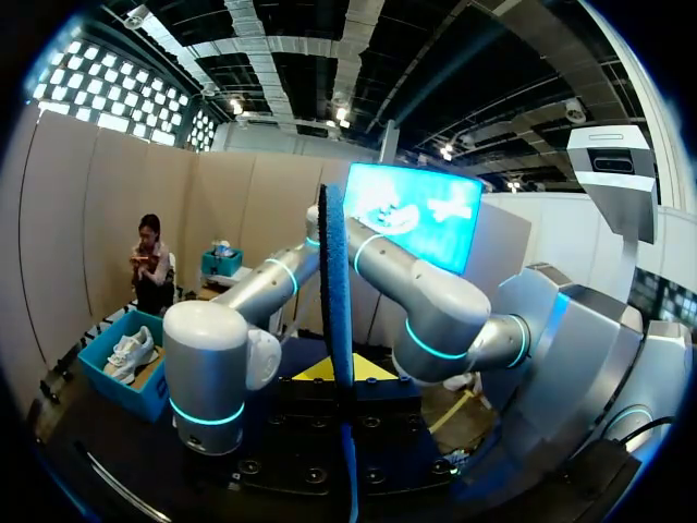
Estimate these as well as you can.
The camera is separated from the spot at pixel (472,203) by 128 cm.
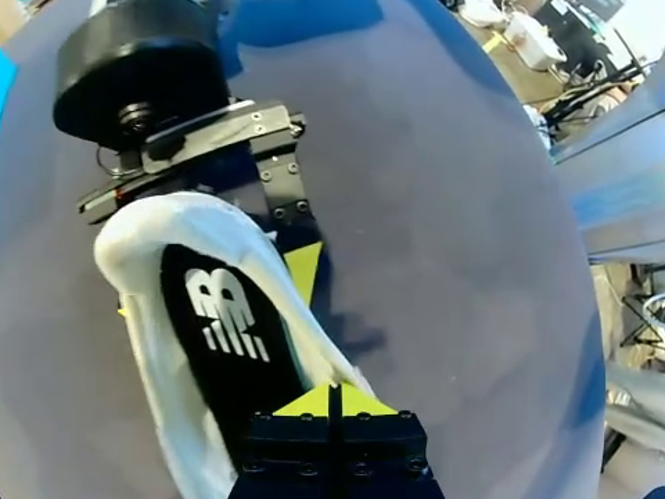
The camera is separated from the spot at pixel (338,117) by 22 cm.
